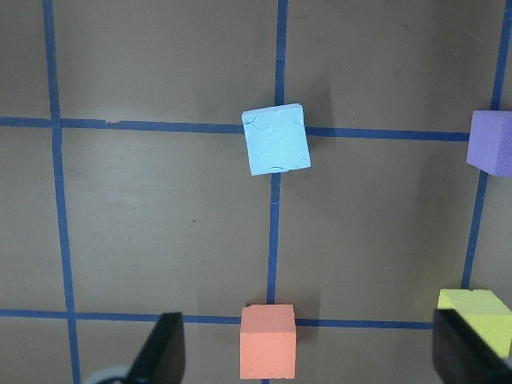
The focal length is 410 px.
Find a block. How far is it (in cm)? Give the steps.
Location: (268, 340)
Endpoints: (240, 341), (296, 341)
Size in pixels = 296 − 240 = 56 px
Real size ≈ 6.1 cm
Distance from the camera = focal length × real size ÷ size in pixels = 410 × 6.1 ÷ 56 = 44.7 cm
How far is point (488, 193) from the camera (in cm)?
47.7
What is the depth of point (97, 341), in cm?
51.8
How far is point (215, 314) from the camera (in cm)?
51.1
